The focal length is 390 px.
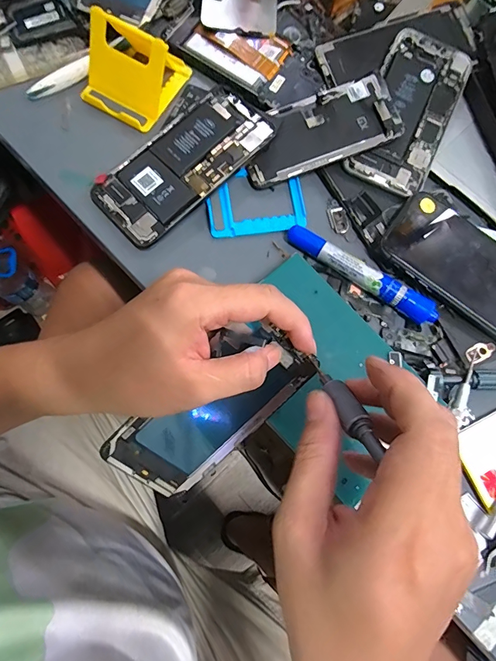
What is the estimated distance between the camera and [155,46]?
0.309 m

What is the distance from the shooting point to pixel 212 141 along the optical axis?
1.091 feet

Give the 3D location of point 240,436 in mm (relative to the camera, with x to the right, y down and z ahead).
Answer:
(-6, 77, 281)

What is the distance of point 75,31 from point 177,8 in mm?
97

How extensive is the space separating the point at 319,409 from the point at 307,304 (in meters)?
0.111

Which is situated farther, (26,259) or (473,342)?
(26,259)

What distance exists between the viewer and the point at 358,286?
12.60 inches

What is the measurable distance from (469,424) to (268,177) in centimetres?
26.0

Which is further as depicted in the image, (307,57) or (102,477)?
(102,477)

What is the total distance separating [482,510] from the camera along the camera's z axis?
28.8cm

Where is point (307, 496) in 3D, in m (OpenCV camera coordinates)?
(0.029, 0.080, 0.187)

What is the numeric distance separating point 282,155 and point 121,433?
26.2cm

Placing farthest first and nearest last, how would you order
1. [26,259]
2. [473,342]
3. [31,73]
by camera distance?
[26,259], [31,73], [473,342]

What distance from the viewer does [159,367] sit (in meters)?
0.216

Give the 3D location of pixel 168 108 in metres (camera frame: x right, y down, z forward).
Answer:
(-0.073, -0.202, 0.351)

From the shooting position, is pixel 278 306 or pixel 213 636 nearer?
pixel 278 306

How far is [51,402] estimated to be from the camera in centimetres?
23.1

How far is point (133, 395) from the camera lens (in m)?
0.221

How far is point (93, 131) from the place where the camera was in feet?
1.132

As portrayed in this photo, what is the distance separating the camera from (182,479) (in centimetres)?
28.7

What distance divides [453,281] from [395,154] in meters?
0.124

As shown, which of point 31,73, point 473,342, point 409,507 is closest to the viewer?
point 409,507

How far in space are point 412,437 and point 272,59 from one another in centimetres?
36.0
